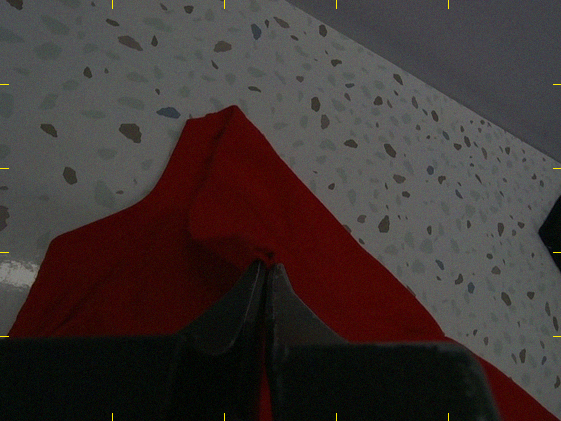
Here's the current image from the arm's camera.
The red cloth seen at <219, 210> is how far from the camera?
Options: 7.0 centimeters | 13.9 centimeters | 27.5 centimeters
27.5 centimeters
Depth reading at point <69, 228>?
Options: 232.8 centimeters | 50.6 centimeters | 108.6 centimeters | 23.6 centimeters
23.6 centimeters
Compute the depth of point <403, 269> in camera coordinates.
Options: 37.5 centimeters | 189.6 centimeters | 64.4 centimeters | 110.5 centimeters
37.5 centimeters
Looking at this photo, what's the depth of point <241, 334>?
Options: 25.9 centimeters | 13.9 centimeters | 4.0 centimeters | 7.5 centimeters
7.5 centimeters
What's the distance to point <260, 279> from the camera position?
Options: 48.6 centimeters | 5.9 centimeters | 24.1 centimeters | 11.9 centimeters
11.9 centimeters
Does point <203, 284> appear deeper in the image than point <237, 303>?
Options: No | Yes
Yes
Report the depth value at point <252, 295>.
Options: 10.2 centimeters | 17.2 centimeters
10.2 centimeters
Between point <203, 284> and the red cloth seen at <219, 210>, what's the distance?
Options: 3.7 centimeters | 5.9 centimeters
5.9 centimeters
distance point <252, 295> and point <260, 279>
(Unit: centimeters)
1.7 centimeters
